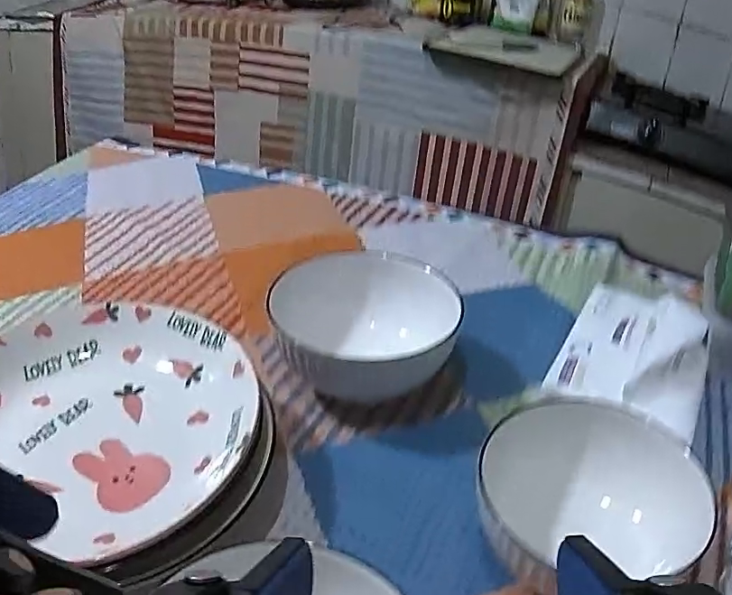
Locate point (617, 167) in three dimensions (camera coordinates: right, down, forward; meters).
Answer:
(0.489, -0.269, 1.253)

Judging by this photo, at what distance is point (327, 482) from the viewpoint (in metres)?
0.363

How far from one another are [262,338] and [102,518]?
196mm

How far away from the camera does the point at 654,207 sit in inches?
48.94

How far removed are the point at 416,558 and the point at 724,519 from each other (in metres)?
0.191

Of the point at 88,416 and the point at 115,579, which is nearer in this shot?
the point at 115,579

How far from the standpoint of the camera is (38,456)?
13.17 inches

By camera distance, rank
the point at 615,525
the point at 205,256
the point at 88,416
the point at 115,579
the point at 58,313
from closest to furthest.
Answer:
the point at 115,579
the point at 615,525
the point at 88,416
the point at 58,313
the point at 205,256

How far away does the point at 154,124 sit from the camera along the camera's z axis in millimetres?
1631

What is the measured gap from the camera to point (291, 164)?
1.538m

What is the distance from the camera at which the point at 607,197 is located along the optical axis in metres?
1.278

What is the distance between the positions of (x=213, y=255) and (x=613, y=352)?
0.339m

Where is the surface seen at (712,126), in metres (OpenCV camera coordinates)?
(0.728, -0.392, 1.283)

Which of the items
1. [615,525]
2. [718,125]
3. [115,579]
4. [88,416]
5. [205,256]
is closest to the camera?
[115,579]

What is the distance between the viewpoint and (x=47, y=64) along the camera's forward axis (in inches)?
66.10

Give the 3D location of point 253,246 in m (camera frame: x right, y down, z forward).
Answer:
(-0.098, -0.045, 0.581)

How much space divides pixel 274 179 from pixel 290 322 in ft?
1.039

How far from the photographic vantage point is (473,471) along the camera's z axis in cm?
37.5

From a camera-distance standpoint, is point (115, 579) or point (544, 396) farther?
point (544, 396)

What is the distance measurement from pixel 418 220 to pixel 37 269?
35.3cm

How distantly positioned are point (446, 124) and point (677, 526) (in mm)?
1158

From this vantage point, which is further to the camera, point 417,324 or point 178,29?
point 178,29

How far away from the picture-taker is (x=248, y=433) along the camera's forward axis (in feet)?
1.056
